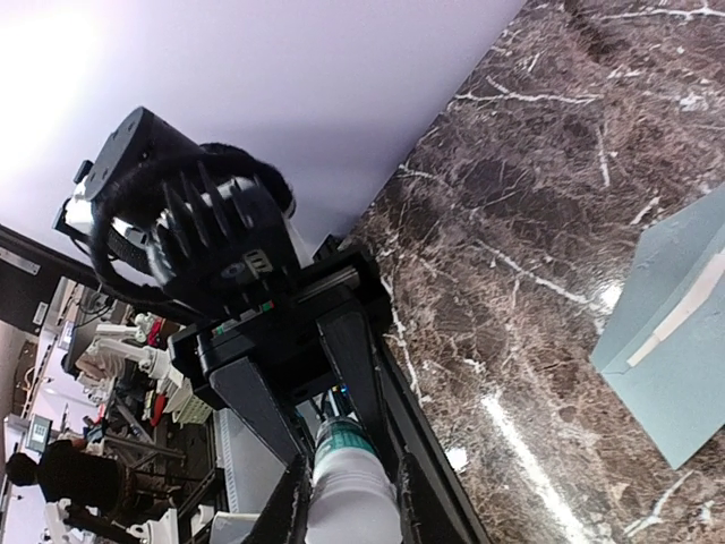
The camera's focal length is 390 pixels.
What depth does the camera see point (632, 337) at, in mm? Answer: It's about 266 mm away.
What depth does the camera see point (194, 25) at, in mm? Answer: It's about 482 mm away.
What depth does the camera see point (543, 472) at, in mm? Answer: It's about 283 mm away.
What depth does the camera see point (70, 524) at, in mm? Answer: It's about 609 mm away.
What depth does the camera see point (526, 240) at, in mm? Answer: It's about 399 mm away.
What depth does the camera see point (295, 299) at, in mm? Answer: It's about 163 mm away.
